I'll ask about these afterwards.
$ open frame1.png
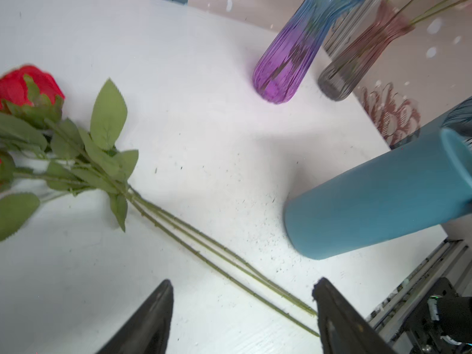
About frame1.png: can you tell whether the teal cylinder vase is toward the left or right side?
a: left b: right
b
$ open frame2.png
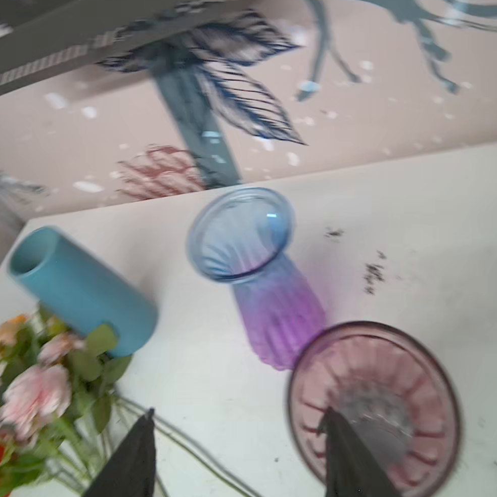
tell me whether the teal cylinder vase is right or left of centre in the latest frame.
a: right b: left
b
